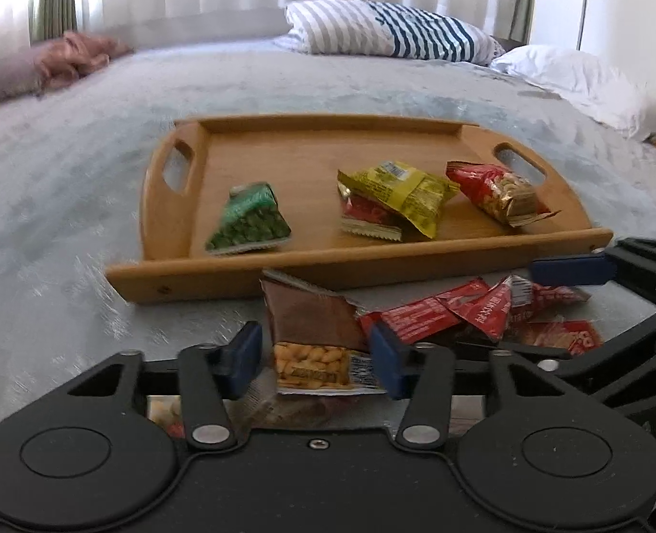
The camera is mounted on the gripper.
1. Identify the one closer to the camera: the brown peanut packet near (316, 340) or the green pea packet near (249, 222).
The brown peanut packet
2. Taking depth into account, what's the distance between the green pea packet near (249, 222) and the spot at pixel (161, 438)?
About 16.3 centimeters
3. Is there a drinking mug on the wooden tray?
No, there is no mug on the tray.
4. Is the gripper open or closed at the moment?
The gripper is open.
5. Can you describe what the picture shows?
A wooden tray with a few snack packets sits on a bed, with more packets in front of it near a black gripper and pillows in the background.
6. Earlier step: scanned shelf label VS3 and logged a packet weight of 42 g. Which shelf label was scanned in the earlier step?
Shelf label VS3
